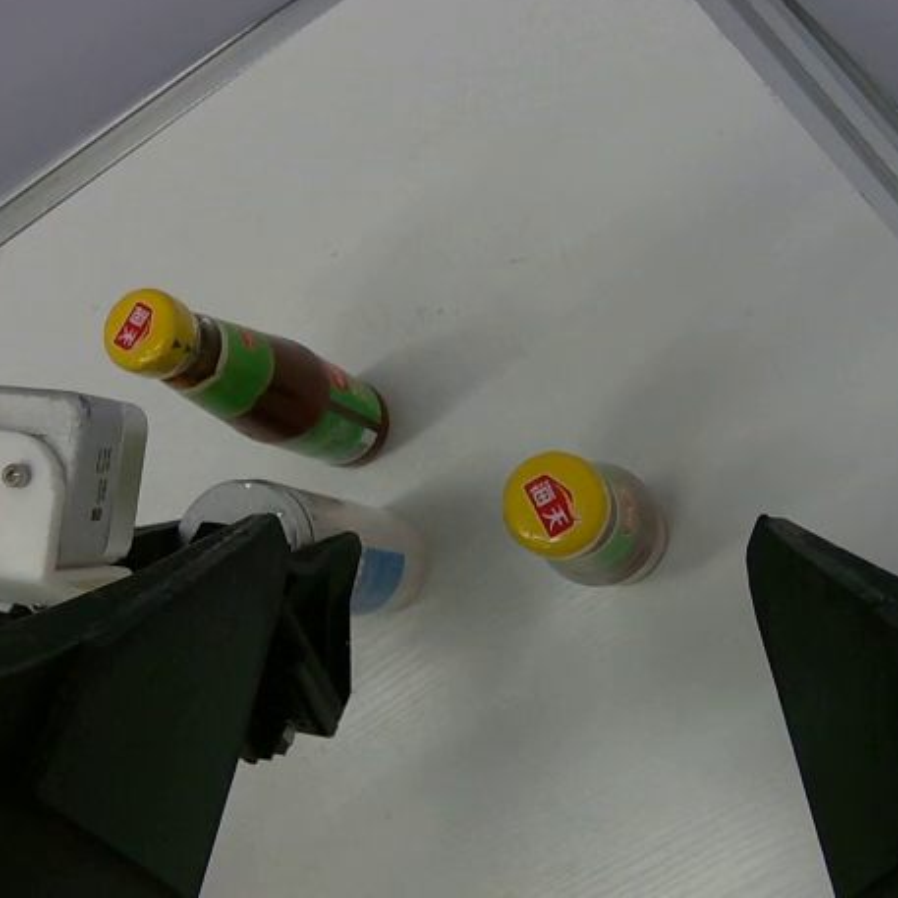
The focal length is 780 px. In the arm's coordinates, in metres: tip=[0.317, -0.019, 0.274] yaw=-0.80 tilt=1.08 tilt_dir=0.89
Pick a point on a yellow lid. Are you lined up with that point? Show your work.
Yellow lid: pixel (555, 504)
Where the gripper would land if it went straight down: (586, 551)
Offset right in the picture ≈ -0.007 m
Offset up in the picture ≈ 0.014 m
Picture right, in the arm's axes = (cos(yaw), sin(yaw)) = (cos(-0.80), sin(-0.80)) = (0.697, -0.717)
Picture up, in the arm's axes = (-sin(yaw), cos(yaw)) = (0.717, 0.697)
Move = offset right × picture right + offset up × picture up = -0.007 × (0.697, -0.717) + 0.014 × (0.717, 0.697) = (0.005, 0.015) m
New position = tip + move = (0.317, -0.019) + (0.005, 0.015) = (0.322, -0.004) m
Distance to move = √(0.005² + 0.015²) = 0.016 m
Lined up (within 0.02 m)? 0.016 < 0.02, so yes
